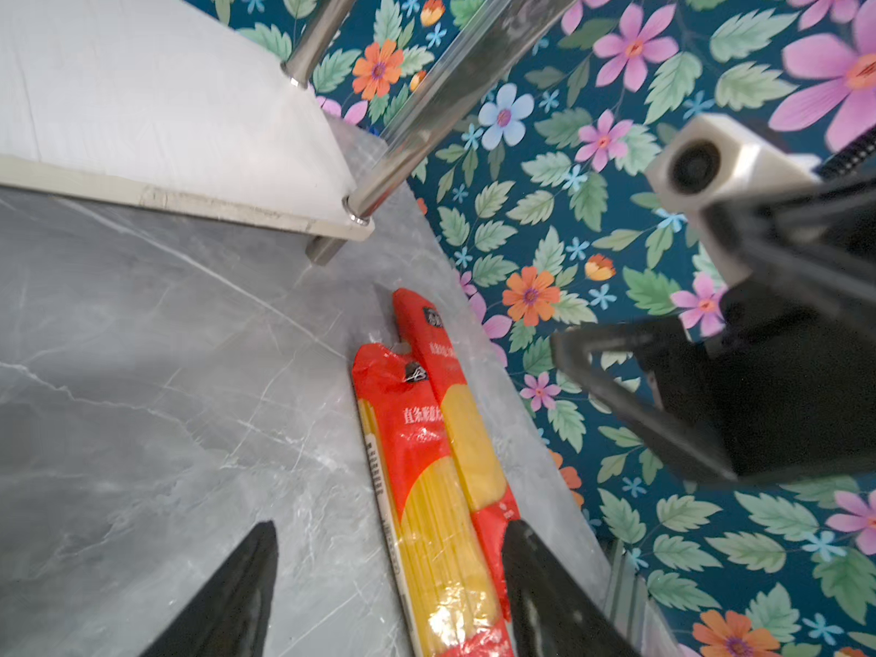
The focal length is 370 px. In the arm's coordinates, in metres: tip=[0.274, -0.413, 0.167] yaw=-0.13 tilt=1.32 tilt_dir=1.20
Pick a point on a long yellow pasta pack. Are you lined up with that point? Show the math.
Long yellow pasta pack: pixel (450, 600)
Spot straight below the gripper: (179, 623)
Offset right in the image ≈ 0.164 m
Offset up in the image ≈ 0.020 m
Image right, in the arm's axes = (cos(yaw), sin(yaw)) = (cos(-0.13), sin(-0.13)) = (0.992, -0.130)
Image up, in the arm's axes = (-sin(yaw), cos(yaw)) = (0.130, 0.992)
Move = offset right × image right + offset up × image up = 0.164 × (0.992, -0.130) + 0.020 × (0.130, 0.992) = (0.165, -0.001) m
Target = tip + move = (0.274, -0.413) + (0.165, -0.001) = (0.439, -0.414) m
Length of the move = √(0.165² + (-0.001)²) = 0.165 m
Lined up (within 0.02 m)? 0.165 ≥ 0.02, so no
